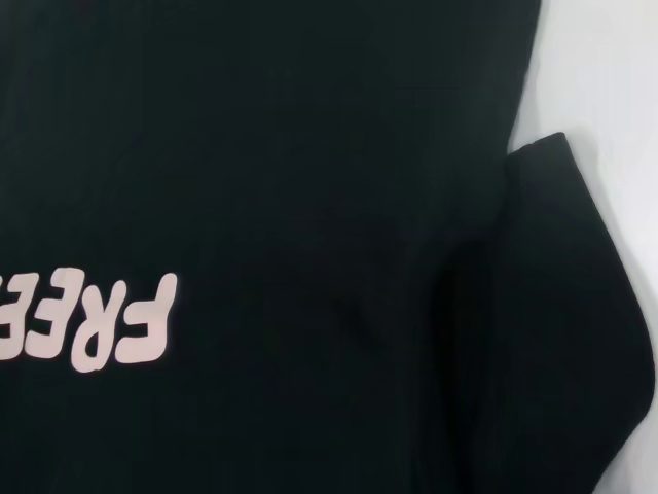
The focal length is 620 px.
Input: Depth of the spot at pixel column 367, row 203 from the viewer? A rough figure will do.
Output: 0.28m
Input: Need to know if the spot at pixel column 374, row 312 is further from the camera than the spot at pixel column 589, row 473.
Output: yes
Input: How far into the scene is the spot at pixel column 248, row 193, counting from the camera? A rough figure will do.
Output: 0.32m
